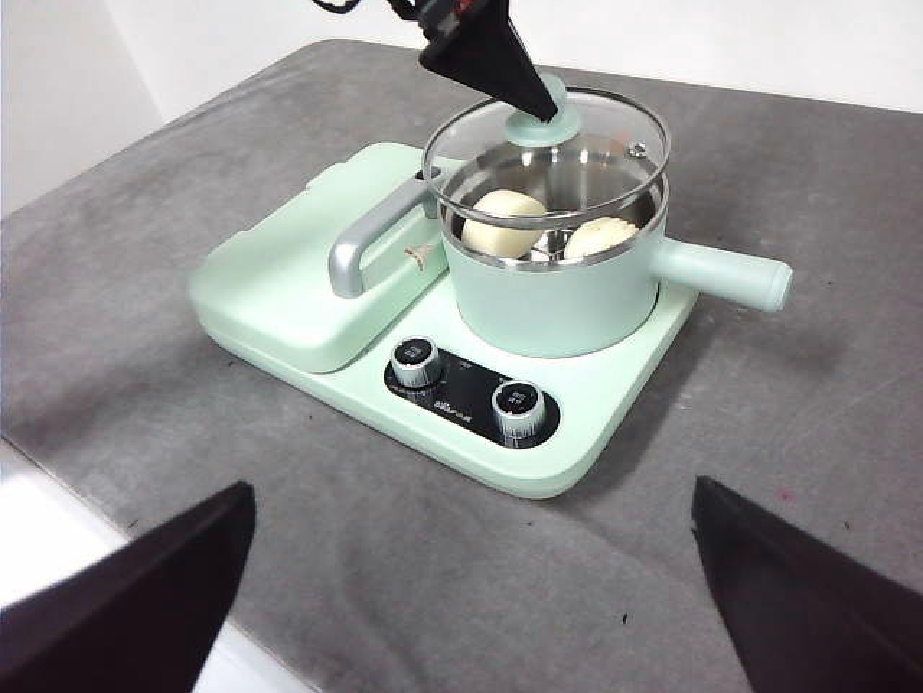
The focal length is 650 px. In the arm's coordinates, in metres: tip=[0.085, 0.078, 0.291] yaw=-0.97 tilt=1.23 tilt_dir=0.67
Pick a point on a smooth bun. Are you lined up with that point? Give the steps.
Smooth bun: pixel (498, 243)
Going straight down, the gripper lands: below the picture
Error right in the picture: about -0.010 m
Error up in the picture: about 0.299 m
Picture right, in the arm's axes = (cos(yaw), sin(yaw)) = (cos(-0.97), sin(-0.97)) = (0.565, -0.825)
Picture up, in the arm's axes = (-sin(yaw), cos(yaw)) = (0.825, 0.565)
Move = error right * picture right + error up * picture up = -0.010 * (0.565, -0.825) + 0.299 * (0.825, 0.565) = (0.241, 0.177) m
Target = tip + move = (0.085, 0.078) + (0.241, 0.177) = (0.326, 0.255) m
Length of the move = sqrt(0.241^2 + 0.177^2) = 0.299 m
Lined up (within 0.02 m)? 0.299 >= 0.02, so no
